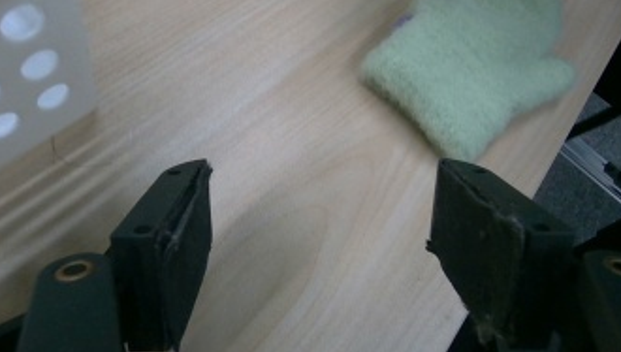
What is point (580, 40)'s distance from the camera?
9.27 inches

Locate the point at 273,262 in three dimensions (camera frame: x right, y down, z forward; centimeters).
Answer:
(-1.2, 2.8, 13.4)

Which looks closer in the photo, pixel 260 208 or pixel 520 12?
pixel 260 208

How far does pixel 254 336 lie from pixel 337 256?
0.038 meters

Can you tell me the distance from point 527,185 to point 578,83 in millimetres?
81

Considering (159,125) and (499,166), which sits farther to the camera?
(499,166)

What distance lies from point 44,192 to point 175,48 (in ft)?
0.230

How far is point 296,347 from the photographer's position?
12.7 centimetres

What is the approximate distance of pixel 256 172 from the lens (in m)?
0.144

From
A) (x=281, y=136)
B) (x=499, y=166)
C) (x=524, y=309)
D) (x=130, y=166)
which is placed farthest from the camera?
(x=499, y=166)

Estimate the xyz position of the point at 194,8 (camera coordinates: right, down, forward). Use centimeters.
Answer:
(-4.8, -6.9, 16.3)

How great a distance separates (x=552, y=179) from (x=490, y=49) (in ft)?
3.431

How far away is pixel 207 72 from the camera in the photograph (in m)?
0.154

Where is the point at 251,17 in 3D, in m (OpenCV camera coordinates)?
(-0.025, -0.067, 0.170)

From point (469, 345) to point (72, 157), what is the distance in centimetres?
21.4

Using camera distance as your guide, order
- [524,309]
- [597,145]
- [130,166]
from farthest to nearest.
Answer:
[597,145] → [130,166] → [524,309]

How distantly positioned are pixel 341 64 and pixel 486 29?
64 millimetres

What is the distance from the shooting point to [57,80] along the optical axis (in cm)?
10.5

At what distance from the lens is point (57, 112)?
0.383 ft

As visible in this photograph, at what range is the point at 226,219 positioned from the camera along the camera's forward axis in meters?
0.135

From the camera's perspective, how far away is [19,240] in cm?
11.3

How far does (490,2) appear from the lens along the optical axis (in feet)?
0.603

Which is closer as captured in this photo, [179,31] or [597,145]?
[179,31]
